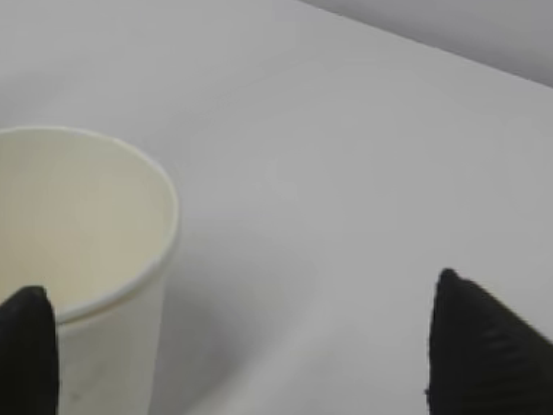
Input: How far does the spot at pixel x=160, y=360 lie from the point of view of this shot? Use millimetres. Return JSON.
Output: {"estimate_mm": 255}
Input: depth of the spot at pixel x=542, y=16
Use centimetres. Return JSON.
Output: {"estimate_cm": 43}
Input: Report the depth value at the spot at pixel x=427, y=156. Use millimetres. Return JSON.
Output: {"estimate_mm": 359}
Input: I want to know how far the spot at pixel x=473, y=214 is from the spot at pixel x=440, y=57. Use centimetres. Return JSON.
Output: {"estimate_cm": 14}
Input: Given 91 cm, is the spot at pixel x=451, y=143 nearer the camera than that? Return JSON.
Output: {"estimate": true}
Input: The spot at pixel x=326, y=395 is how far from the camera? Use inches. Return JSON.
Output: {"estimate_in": 10}
